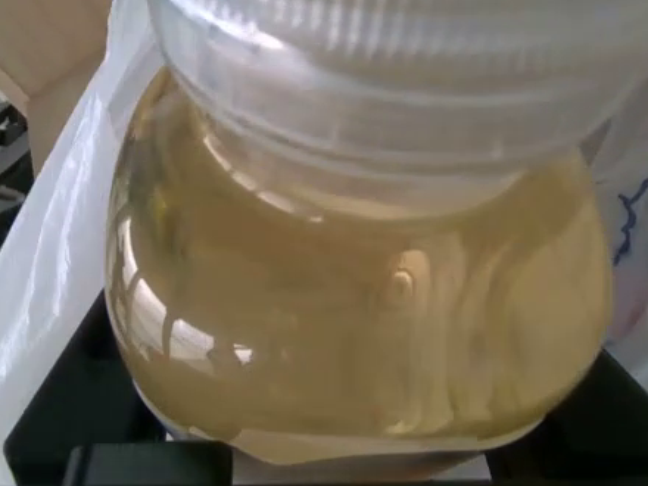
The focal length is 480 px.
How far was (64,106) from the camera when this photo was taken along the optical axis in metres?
0.451

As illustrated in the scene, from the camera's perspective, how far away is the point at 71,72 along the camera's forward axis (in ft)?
1.622

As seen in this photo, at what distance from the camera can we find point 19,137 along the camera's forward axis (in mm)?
1393

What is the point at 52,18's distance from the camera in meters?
0.464

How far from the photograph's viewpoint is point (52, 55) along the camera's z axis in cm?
48.5

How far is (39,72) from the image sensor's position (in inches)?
19.26
